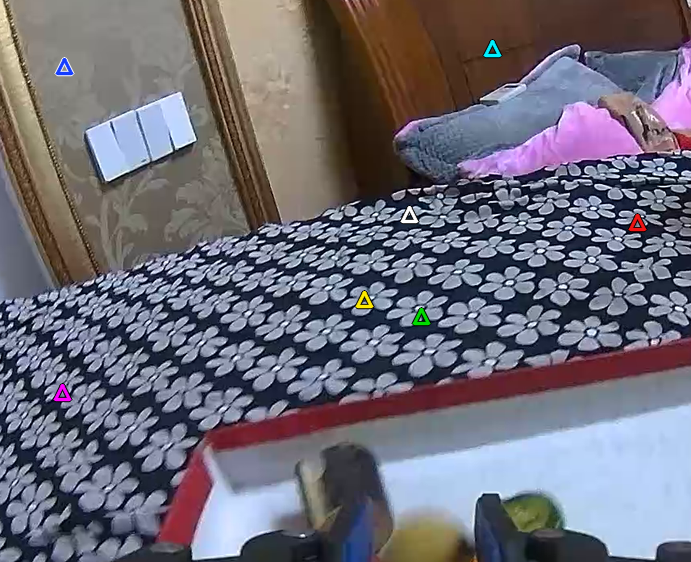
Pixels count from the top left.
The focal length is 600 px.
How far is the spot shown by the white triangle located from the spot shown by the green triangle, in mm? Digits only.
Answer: 172
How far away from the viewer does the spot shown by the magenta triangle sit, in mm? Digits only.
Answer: 421
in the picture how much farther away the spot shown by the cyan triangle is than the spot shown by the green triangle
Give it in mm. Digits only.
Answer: 935
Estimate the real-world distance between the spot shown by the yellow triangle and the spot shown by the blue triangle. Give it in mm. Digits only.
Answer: 687
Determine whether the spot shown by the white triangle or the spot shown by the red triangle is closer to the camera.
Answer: spot shown by the red triangle
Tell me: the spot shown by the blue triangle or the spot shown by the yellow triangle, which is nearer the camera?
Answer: spot shown by the yellow triangle
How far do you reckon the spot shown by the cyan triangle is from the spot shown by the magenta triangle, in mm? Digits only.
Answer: 1224
